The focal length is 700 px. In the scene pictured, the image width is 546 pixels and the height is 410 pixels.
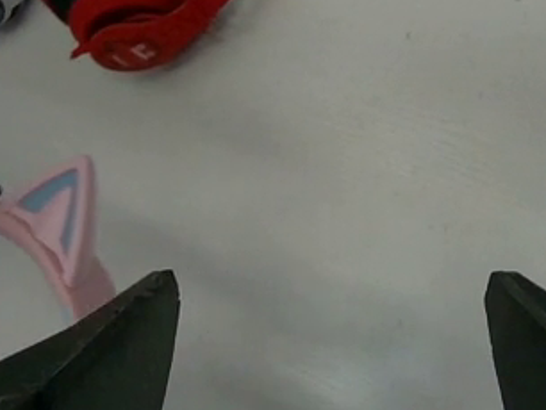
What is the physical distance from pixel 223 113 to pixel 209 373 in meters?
0.184

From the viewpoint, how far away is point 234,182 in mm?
503

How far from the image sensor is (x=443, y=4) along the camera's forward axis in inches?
17.15

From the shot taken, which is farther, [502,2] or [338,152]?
[338,152]

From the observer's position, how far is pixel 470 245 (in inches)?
16.02

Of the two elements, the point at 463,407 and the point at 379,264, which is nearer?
the point at 463,407

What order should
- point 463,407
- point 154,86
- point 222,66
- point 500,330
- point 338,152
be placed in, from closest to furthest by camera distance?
point 500,330
point 463,407
point 338,152
point 222,66
point 154,86

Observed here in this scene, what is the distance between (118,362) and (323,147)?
36.7 centimetres

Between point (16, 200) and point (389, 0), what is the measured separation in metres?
0.276

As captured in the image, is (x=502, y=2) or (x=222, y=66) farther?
(x=222, y=66)

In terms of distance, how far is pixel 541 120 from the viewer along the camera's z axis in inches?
15.51

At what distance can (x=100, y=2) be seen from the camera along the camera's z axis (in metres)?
0.484

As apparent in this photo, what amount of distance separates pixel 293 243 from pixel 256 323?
0.060 metres

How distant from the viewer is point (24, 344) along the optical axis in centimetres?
59.3

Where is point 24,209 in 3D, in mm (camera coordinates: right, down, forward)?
(-101, 1, 299)

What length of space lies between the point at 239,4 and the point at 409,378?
0.969 ft

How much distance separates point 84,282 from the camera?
289 mm

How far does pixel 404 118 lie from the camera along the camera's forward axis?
1.444ft

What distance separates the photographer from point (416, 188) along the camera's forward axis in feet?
1.409

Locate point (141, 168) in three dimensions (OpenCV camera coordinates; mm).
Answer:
(-100, -29, 552)

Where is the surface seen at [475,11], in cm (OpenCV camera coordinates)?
(12.7, -12.1, 42.4)

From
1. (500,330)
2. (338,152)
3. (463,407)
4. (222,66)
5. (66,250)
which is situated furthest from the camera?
(222,66)

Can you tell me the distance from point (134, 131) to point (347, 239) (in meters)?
0.207
